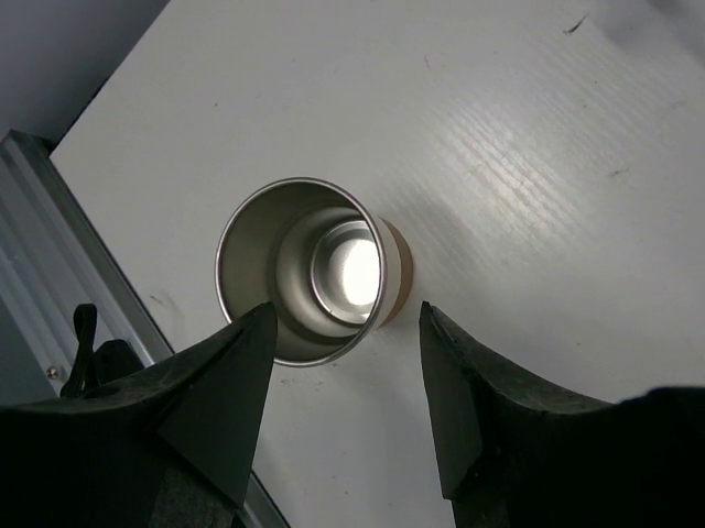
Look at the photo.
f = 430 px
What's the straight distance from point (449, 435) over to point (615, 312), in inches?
Somewhere around 6.3in.
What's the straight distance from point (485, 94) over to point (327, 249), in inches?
Somewhere around 4.9in.
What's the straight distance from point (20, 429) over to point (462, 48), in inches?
Somewhere around 10.1in.
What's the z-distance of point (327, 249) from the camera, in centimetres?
About 26.0cm.
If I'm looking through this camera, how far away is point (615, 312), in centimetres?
Roughly 21.3cm from the viewpoint.
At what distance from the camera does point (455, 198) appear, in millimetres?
239mm or so.
